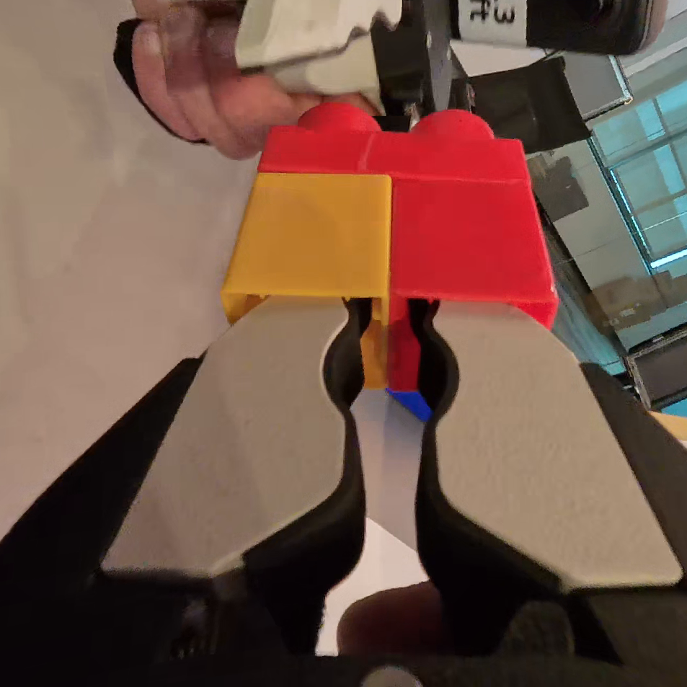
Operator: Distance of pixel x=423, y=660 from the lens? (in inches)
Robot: 2.2
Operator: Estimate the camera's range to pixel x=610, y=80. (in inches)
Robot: 68.5
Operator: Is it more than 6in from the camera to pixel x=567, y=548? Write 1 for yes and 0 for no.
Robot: 0
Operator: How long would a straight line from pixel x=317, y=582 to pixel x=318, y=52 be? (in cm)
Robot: 10.1
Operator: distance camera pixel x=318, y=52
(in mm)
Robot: 119
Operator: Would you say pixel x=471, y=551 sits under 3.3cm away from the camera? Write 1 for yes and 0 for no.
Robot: 0
